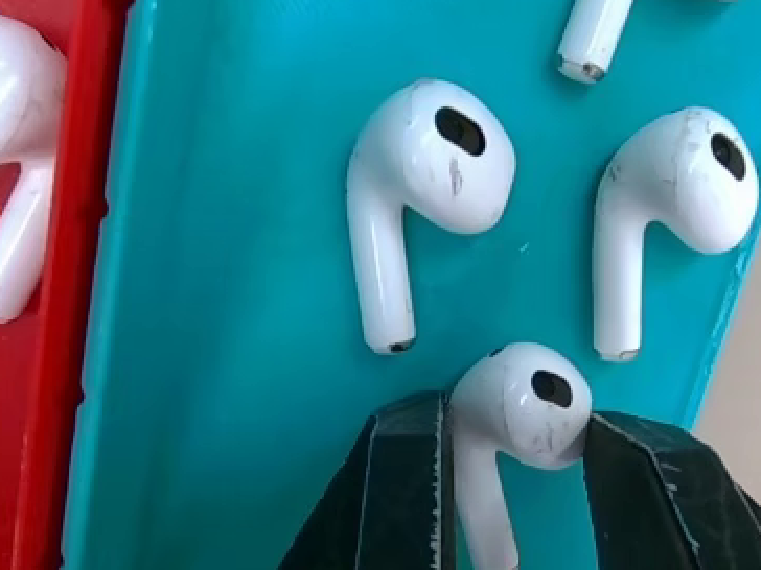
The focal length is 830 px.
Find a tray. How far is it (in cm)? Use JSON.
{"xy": [291, 1], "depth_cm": 8.4}
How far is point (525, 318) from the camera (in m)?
0.101
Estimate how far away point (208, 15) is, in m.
0.078
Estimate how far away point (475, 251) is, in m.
0.097
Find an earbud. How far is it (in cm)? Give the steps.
Position in the image: (435, 157)
Edge pixels: (356, 280), (481, 102)
Apparent span = sqrt((481 - 356)^2 + (280 - 102)^2) = 218 px
True span: about 2.3 cm
Distance = focal length * true span / apparent span = 830 * 2.3 / 218 = 8.8 cm
